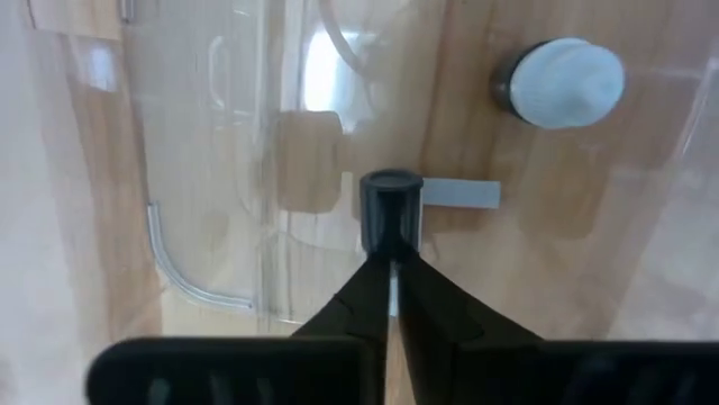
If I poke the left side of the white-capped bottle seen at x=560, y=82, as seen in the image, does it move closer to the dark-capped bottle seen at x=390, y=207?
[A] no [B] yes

A

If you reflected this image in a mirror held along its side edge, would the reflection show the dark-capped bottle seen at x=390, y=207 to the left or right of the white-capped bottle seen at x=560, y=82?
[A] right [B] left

A

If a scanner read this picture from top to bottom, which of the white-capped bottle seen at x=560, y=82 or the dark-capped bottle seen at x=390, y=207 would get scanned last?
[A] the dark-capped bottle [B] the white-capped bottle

A

